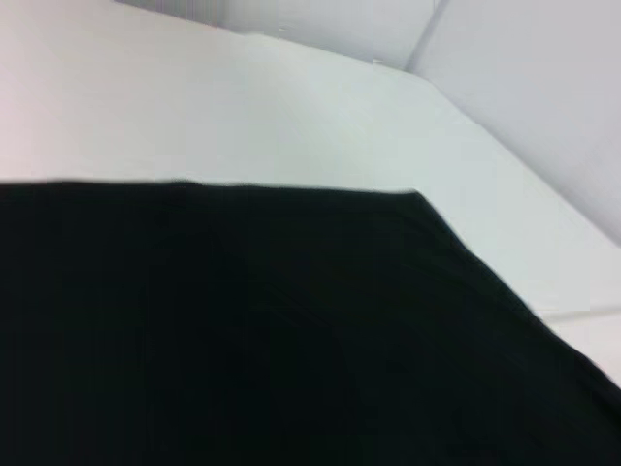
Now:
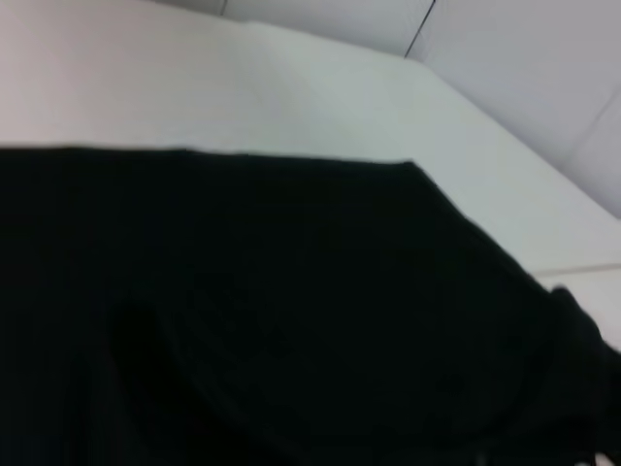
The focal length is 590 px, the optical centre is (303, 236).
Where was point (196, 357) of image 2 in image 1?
[191, 435]
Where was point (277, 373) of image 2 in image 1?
[279, 450]
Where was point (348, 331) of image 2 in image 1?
[354, 394]
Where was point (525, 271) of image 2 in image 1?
[536, 315]
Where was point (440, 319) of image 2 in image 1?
[449, 375]
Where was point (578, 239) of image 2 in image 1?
[584, 274]
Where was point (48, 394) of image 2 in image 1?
out of view
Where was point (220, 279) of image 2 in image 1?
[218, 336]
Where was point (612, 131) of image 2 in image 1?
[618, 159]
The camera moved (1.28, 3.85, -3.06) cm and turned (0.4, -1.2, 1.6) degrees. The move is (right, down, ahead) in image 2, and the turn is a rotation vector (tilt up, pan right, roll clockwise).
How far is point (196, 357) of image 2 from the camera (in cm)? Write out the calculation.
Same point in image 1: (191, 435)
Lens distortion: small
Without the rotation = (191, 435) rotated by (-0.4, 1.2, -1.6) degrees = (209, 442)
Parallax in y = 442 − 357 = 85 px
Pixels from centre = 442 − 236 = 206 px
Depth = (focal length × move down − pixels from centre × move ahead) ÷ parallax = (590 × 3.85 − 206 × (-3.06)) ÷ 85 = (2271.5 − (-630.36)) ÷ 85 = 2901.86 ÷ 85 = 34.1 cm
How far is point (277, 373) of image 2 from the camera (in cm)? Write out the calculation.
Same point in image 1: (279, 450)
Lens distortion: small
Without the rotation = (279, 450) rotated by (-0.4, 1.2, -1.6) degrees = (297, 455)
Parallax in y = 455 − 373 = 82 px
Pixels from centre = 455 − 236 = 219 px
Depth = (focal length × move down − pixels from centre × move ahead) ÷ parallax = (590 × 3.85 − 219 × (-3.06)) ÷ 82 = (2271.5 − (-670.14)) ÷ 82 = 2941.64 ÷ 82 = 35.9 cm
